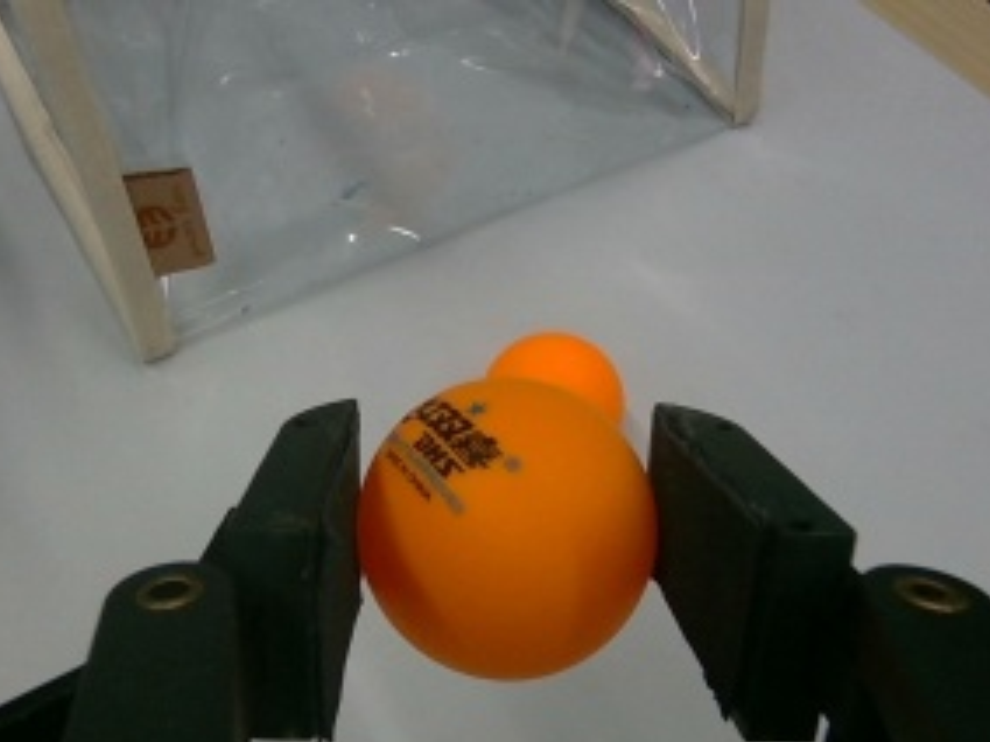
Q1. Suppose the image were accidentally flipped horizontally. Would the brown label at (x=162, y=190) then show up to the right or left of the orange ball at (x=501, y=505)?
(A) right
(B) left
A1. A

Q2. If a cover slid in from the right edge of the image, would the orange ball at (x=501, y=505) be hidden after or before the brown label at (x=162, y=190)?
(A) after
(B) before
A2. B

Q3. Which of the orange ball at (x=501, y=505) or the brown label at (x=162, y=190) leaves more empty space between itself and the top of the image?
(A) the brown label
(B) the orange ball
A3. B

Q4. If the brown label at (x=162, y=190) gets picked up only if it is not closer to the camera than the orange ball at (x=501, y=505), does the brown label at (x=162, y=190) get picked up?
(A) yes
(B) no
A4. A

